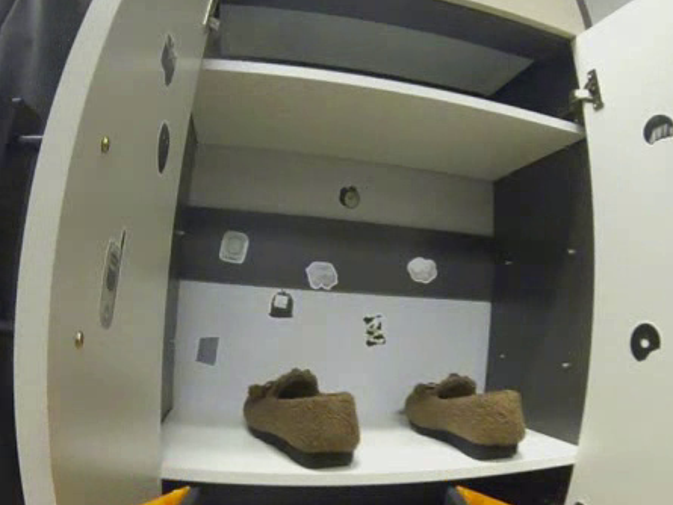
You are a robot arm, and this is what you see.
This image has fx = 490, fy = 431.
Query: Checking: how far is pixel x=548, y=127 from my camera right now? Give it in centimetres. A rough figure will do.
Result: 55
Query: Range to pixel x=345, y=176? Give it in centimetres. A rough figure will do.
Result: 73
Query: Could you figure out which of the shoe cabinet at x=356, y=186 and pixel x=74, y=238 is farther away?
Result: shoe cabinet at x=356, y=186
Query: Where along the depth axis is pixel x=269, y=353, counting from the camera? Give it in centimetres. A rough figure will do.
Result: 68
Query: Estimate depth: pixel x=465, y=83. Give it in centimetres. A rough figure will do.
Result: 74
Query: Estimate the camera's range to pixel x=318, y=439. Give it in centimetres. A rough figure will do.
Result: 41
